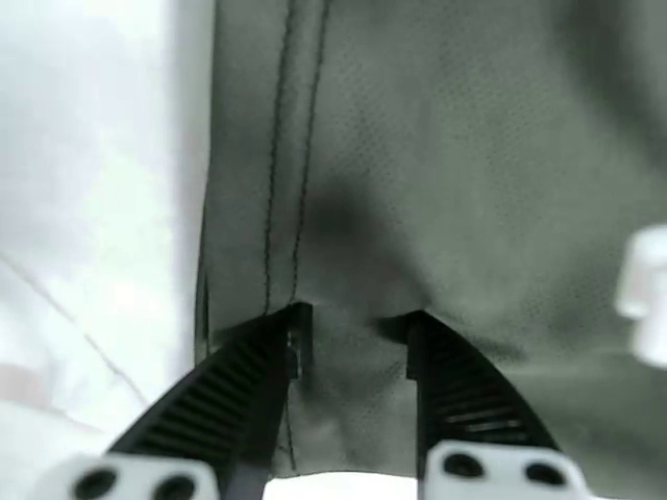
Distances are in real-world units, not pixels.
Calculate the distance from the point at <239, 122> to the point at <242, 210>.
0.021m
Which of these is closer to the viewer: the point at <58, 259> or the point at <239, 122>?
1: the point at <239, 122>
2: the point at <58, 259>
1
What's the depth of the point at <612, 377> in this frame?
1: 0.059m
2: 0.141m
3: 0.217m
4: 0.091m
2
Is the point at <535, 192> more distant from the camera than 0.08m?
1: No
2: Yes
2
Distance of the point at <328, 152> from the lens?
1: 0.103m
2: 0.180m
1
